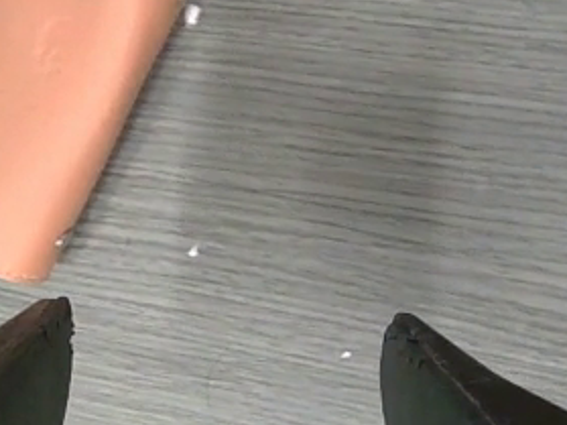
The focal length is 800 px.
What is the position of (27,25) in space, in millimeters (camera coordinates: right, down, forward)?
(-60, -44, 184)

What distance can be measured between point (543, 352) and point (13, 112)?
0.471 ft

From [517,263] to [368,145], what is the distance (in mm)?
46

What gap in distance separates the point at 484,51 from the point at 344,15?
3.3 cm

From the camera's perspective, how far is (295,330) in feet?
0.702

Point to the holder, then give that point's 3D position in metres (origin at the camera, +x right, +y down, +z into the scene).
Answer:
(13,51), at (-0.064, -0.038, 0.187)

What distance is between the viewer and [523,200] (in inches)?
7.57

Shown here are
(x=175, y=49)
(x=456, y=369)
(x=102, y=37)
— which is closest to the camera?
(x=456, y=369)

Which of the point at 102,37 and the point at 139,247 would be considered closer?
the point at 102,37

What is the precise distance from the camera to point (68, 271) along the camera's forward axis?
225 mm

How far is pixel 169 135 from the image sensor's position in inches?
8.16

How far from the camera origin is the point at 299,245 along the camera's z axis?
8.17 inches

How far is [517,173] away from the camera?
19.1cm

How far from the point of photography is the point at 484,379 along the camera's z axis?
0.352ft

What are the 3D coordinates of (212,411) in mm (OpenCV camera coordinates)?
(-21, 57, 226)

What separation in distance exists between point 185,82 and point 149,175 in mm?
27

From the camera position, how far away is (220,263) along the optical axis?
0.214 metres

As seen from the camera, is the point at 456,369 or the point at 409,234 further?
the point at 409,234
